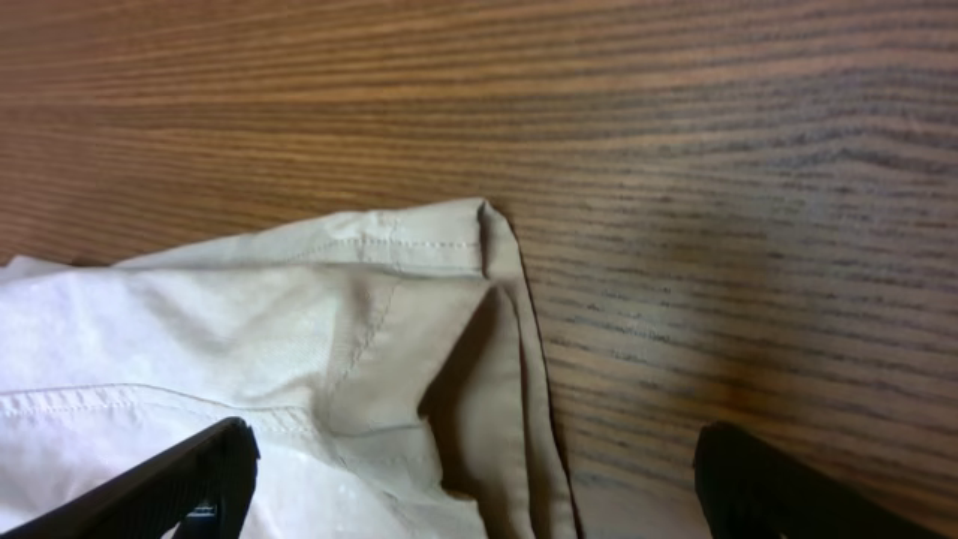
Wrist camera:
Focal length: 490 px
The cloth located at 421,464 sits three centimetres from the gripper's fingertips.
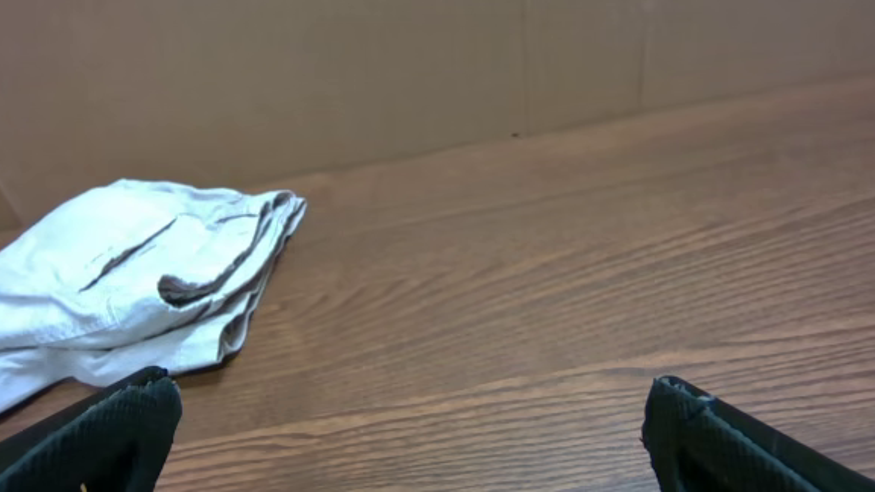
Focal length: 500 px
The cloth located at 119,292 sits thirty centimetres from the gripper's fingertips.
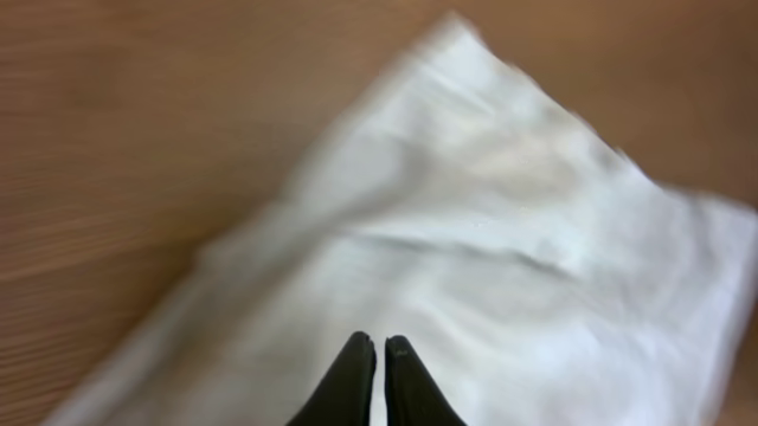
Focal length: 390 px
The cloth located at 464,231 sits seventeen centimetres from the gripper's fingertips.
